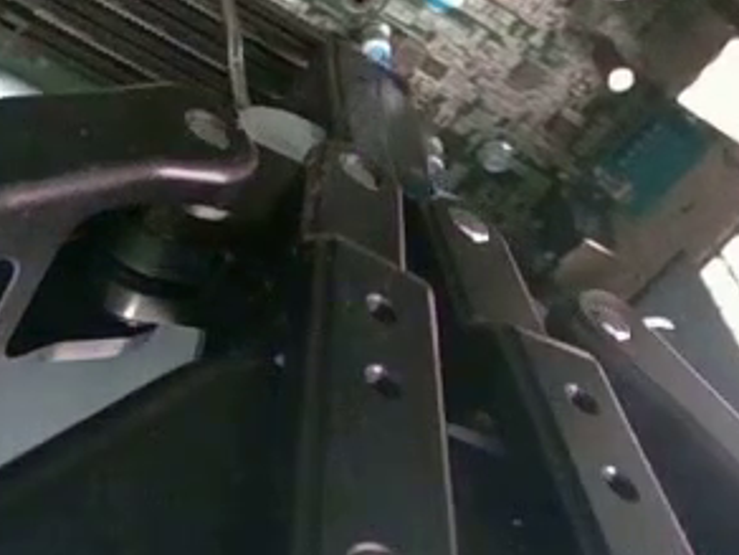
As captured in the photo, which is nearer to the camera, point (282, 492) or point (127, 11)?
point (282, 492)

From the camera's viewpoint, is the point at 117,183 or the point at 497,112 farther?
the point at 497,112

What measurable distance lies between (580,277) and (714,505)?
130 mm

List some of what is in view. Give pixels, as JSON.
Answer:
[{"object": "thin wire socket lever", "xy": [229, 8]}]

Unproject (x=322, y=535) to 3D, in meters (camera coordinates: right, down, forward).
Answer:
(-0.003, 0.016, 0.066)

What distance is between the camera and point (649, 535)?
0.273ft

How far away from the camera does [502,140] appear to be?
0.786 feet

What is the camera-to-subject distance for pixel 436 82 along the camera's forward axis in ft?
0.752

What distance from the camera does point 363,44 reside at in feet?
0.700

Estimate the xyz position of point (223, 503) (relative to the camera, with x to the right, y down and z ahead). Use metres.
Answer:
(-0.011, 0.016, 0.075)

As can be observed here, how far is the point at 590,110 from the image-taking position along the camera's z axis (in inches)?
9.27

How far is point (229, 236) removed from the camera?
11.0cm

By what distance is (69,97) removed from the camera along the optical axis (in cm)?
9.9

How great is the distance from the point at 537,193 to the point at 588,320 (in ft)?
0.441

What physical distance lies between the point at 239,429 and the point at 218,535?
0.012 meters

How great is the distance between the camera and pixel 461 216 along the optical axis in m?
0.132

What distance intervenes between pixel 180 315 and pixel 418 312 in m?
0.029

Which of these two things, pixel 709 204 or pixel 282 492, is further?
pixel 709 204
